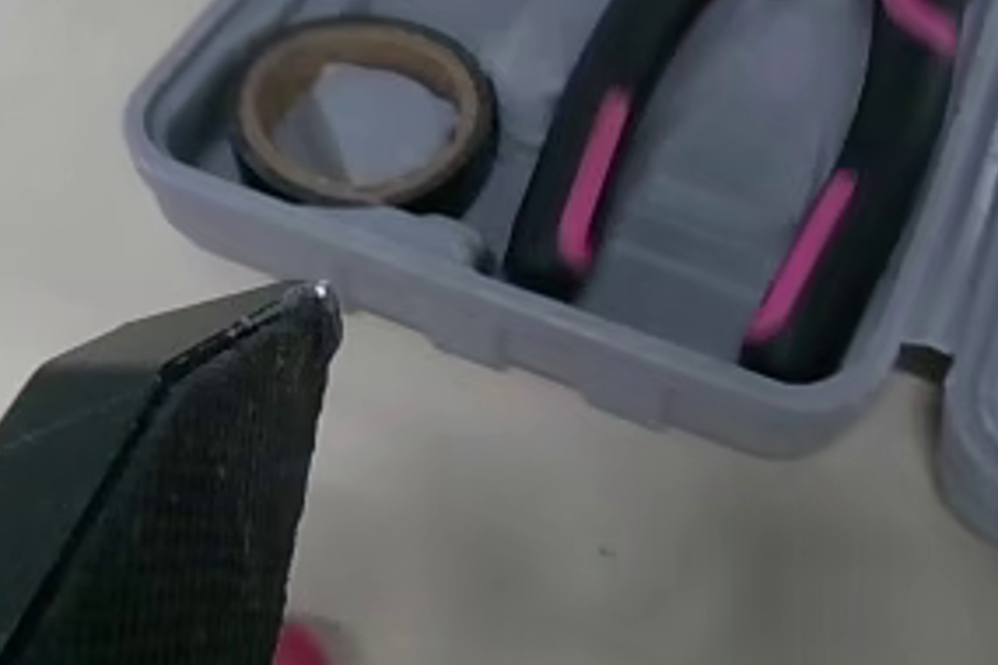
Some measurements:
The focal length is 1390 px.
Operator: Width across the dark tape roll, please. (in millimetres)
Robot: 41
